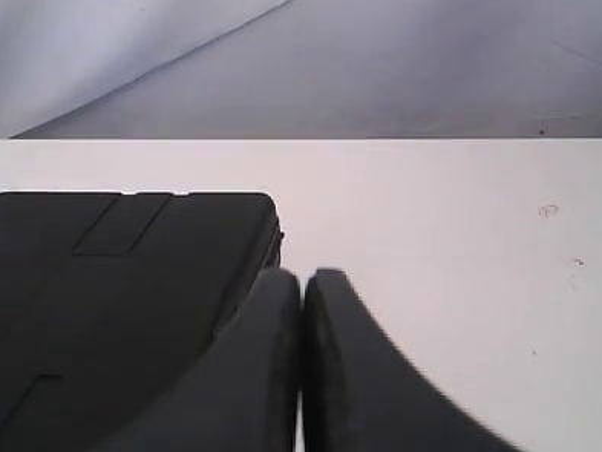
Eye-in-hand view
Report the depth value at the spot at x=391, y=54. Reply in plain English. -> The picture puts the spot at x=391, y=54 at a depth of 91.3 centimeters.
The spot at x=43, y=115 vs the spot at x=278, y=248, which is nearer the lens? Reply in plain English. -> Looking at the spot at x=43, y=115 and the spot at x=278, y=248, the camera sits closer to the spot at x=278, y=248.
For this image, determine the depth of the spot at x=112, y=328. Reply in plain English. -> The spot at x=112, y=328 appears at a camera distance of 39.1 centimeters.
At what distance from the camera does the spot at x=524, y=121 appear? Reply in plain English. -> Relative to the camera, the spot at x=524, y=121 sits at a depth of 94.2 centimeters.
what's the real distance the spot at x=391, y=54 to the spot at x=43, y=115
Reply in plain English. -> The estimated distance from the spot at x=43, y=115 to the spot at x=391, y=54 is 47.0 centimeters.
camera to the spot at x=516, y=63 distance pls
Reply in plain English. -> The scene depth at the spot at x=516, y=63 is 90.3 centimeters.
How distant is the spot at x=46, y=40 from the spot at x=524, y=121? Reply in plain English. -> Measured in 3D, the distance from the spot at x=524, y=121 to the spot at x=46, y=40 is 61.1 centimeters.
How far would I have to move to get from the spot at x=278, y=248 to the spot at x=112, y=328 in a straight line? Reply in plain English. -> The distance from the spot at x=278, y=248 to the spot at x=112, y=328 is 14.4 centimeters.
